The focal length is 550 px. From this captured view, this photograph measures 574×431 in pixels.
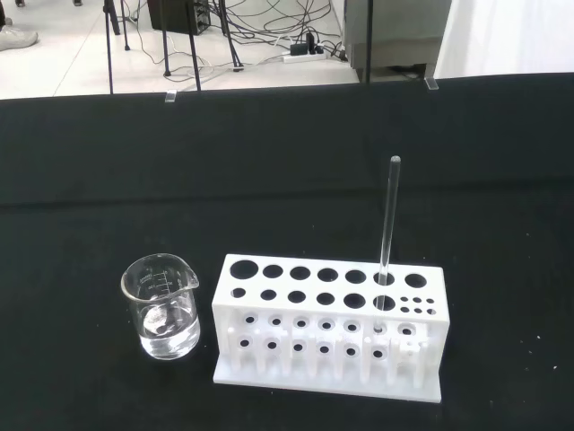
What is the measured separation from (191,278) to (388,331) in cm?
20.3

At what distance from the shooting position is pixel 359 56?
8.404 ft

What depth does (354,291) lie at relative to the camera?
0.543 meters

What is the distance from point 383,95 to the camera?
102.3 centimetres

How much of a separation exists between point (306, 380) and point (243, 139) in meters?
0.474

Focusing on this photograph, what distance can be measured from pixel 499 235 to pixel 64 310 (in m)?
0.553

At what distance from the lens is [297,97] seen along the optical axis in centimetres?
102.5

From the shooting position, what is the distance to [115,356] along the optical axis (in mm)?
599

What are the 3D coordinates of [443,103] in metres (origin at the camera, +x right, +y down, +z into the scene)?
(0.277, -0.203, 0.992)

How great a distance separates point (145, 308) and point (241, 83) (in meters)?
2.314

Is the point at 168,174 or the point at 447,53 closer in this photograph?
the point at 168,174

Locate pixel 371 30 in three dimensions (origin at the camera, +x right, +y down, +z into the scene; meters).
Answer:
(0.342, -0.773, 2.295)

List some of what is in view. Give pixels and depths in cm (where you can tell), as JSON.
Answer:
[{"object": "small clear glass beaker", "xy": [162, 307]}, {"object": "white test tube rack", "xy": [329, 325], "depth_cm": 53.4}, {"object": "thin glass rod", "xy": [387, 228]}]

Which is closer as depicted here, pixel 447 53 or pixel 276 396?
pixel 276 396

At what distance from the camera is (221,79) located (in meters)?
2.755

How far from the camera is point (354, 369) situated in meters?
0.569

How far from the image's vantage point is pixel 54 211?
0.787 m

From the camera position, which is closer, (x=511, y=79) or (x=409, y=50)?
(x=511, y=79)
